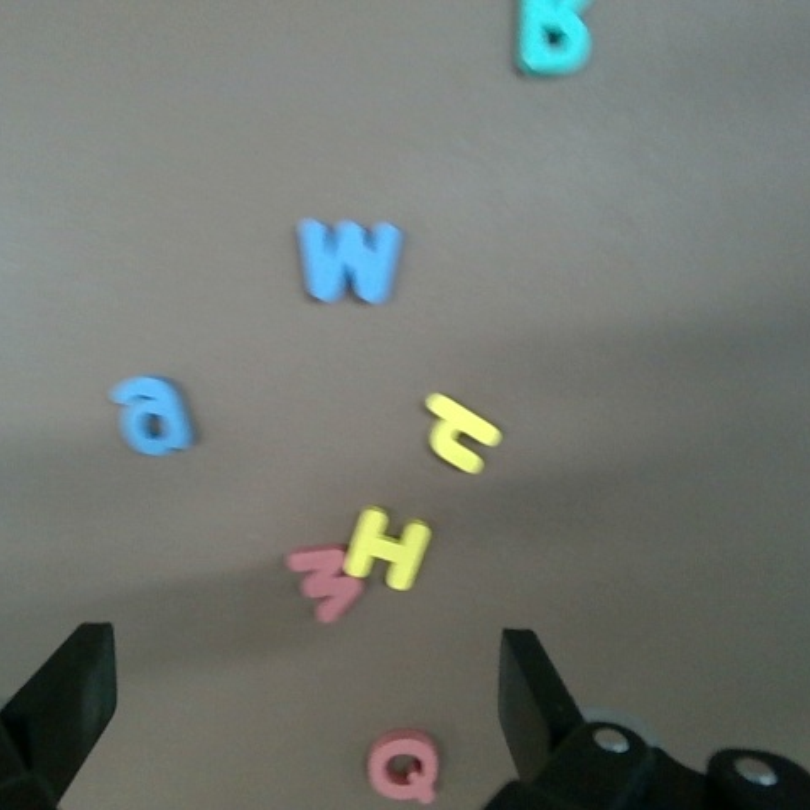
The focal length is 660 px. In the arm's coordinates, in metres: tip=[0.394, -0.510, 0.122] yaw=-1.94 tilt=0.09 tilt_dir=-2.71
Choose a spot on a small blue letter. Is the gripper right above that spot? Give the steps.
Small blue letter: pixel (350, 253)
Spot straight below the gripper: (308, 511)
Offset right in the picture ≈ 0.020 m
Offset up in the picture ≈ 0.110 m
Picture right, in the arm's axes = (cos(yaw), sin(yaw)) = (cos(-1.94), sin(-1.94)) = (-0.361, -0.933)
Picture up, in the arm's axes = (-sin(yaw), cos(yaw)) = (0.933, -0.361)
Move = offset right * picture right + offset up * picture up = 0.020 * (-0.361, -0.933) + 0.110 * (0.933, -0.361) = (0.095, -0.058) m
New position = tip + move = (0.394, -0.510) + (0.095, -0.058) = (0.489, -0.568) m
Distance to move = sqrt(0.095^2 + (-0.058)^2) = 0.111 m
Lined up (within 0.02 m)? 0.111 >= 0.02, so no
